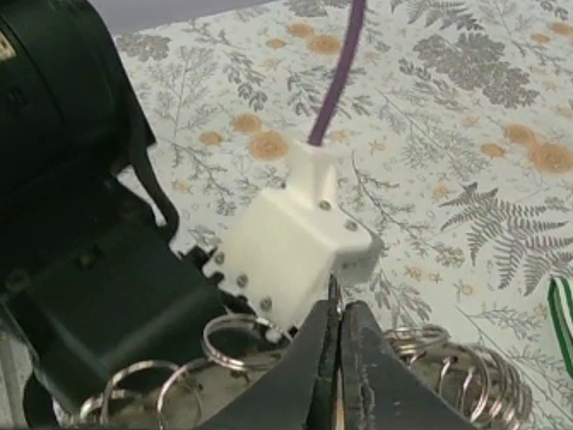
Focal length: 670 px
From the camera, how far is the spot at pixel (503, 254)? Tell me briefly. 529 millimetres from the camera.
From the camera, how far is the spot at pixel (563, 64)? Tell me briefly. 718 millimetres from the camera.
From the camera, how far is the spot at pixel (195, 50)? Tell me briefly. 741 millimetres from the camera.
From the camera, how far is the spot at pixel (168, 60)? Tell me briefly. 726 millimetres from the camera.
From the camera, how far is the spot at pixel (219, 124)? Tell me briefly. 651 millimetres from the camera.
From the camera, how far is the spot at pixel (452, 425)? Tell me briefly. 79 millimetres from the camera.
How far away from the viewer does the spot at pixel (112, 180) sit? Tell me briefly. About 230 millimetres.
